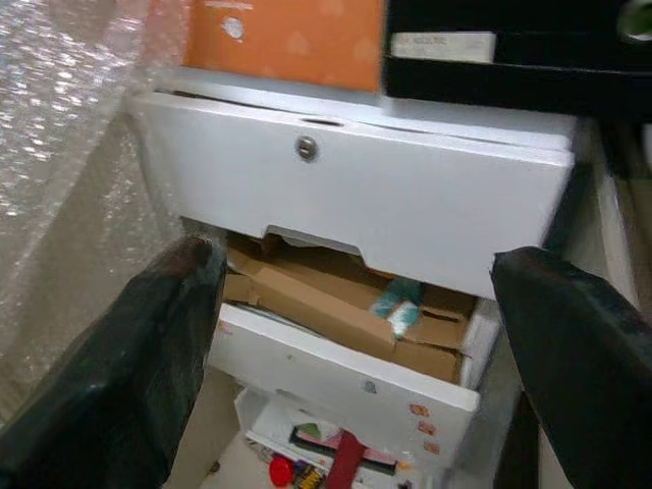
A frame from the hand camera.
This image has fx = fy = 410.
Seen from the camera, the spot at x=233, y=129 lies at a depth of 385 millimeters.
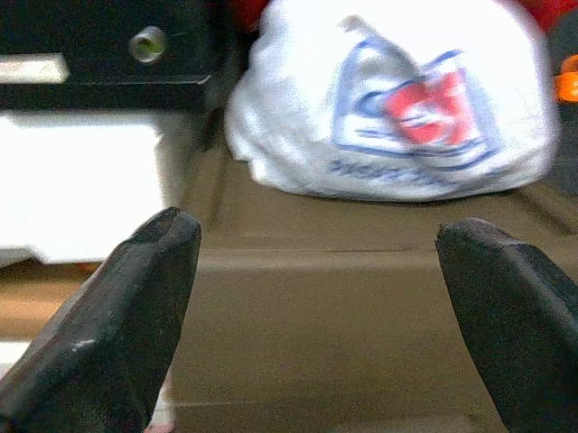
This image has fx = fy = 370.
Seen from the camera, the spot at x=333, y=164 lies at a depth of 346 millimeters.
